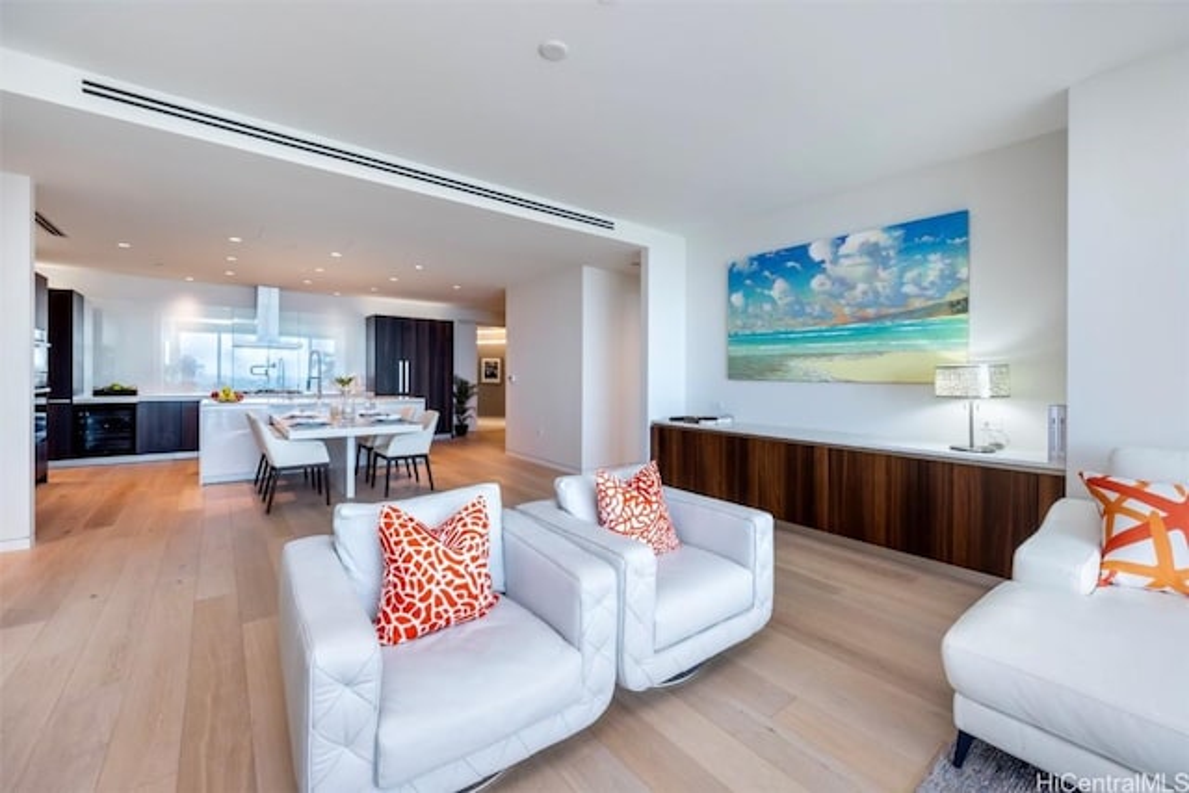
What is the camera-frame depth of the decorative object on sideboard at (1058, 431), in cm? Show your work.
Edges: (1056, 404), (1056, 465)
True size across the view ~ 34.5 cm
Apparent size = 465 - 404 = 61 px
Focal length ~ 500 px
Depth = focal length * true size / apparent size = 500 * 34.5 / 61 = 282.8 cm
